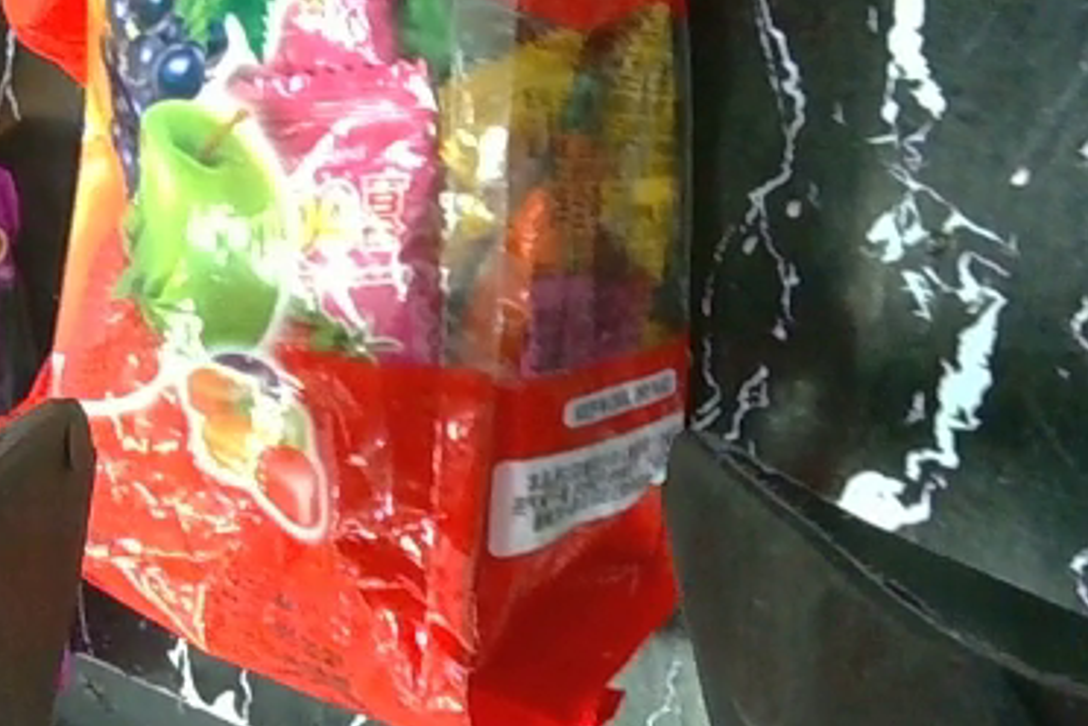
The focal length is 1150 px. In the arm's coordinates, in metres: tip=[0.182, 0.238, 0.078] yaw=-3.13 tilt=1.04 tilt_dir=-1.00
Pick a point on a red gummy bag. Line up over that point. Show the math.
Red gummy bag: at (340, 124)
Where the gripper would land: (366, 460)
Offset right in the image ≈ 0.001 m
Offset up in the image ≈ 0.043 m
Image right, in the arm's axes = (cos(yaw), sin(yaw)) = (cos(-3.13), sin(-3.13)) = (-1.000, -0.012)
Image up, in the arm's axes = (-sin(yaw), cos(yaw)) = (0.012, -1.000)
Move = offset right × image right + offset up × image up = 0.001 × (-1.000, -0.012) + 0.043 × (0.012, -1.000) = (0.000, -0.043) m
New position = tip + move = (0.182, 0.238) + (0.000, -0.043) = (0.182, 0.195) m
Distance to move = √(0.000² + (-0.043)²) = 0.043 m
Already lined up (within 0.02 m)? 0.043 ≥ 0.02, so no
